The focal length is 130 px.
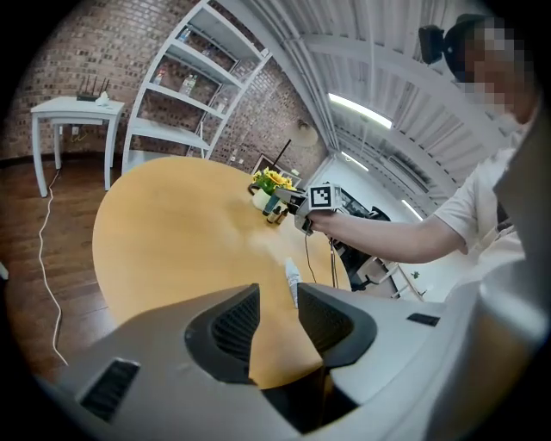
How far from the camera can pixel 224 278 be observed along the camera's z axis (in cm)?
24.5

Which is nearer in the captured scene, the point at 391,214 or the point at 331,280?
the point at 331,280

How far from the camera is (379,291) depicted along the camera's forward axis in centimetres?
264.8

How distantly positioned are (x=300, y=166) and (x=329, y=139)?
1.614 meters

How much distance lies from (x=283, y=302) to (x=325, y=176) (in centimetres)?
619.6

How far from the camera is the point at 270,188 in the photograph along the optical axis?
544mm

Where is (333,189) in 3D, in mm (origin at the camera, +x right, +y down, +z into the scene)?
(137, -66, 310)

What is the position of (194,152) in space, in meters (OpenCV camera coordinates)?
(-1.425, -1.079, 1.821)

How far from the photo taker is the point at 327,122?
3.293 m

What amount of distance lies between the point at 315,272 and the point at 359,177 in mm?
5766

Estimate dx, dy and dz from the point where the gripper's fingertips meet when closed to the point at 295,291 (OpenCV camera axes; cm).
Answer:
(3.4, 13.5, 18.6)

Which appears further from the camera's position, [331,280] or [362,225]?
[331,280]

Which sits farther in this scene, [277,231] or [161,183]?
[277,231]

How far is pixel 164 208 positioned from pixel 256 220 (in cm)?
30.8

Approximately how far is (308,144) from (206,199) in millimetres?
506

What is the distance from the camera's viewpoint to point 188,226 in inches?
11.19

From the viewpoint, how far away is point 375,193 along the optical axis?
452.1 centimetres

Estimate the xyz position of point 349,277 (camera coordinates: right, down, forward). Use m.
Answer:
(0.680, 0.600, 1.102)

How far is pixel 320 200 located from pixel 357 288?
52.74 inches

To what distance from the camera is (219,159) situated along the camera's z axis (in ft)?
7.613

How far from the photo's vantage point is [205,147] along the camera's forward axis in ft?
4.603

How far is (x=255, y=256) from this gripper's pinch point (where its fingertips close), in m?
0.256

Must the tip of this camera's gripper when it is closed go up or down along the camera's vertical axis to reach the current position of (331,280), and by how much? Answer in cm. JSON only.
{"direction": "down", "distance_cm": 20.4}

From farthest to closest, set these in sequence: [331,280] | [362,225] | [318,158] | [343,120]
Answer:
[318,158]
[343,120]
[331,280]
[362,225]

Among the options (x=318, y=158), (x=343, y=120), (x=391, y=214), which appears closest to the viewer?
(x=343, y=120)

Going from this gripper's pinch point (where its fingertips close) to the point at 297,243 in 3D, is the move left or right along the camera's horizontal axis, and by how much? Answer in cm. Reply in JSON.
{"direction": "right", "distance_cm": 7.1}

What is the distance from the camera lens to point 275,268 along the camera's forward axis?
358 millimetres
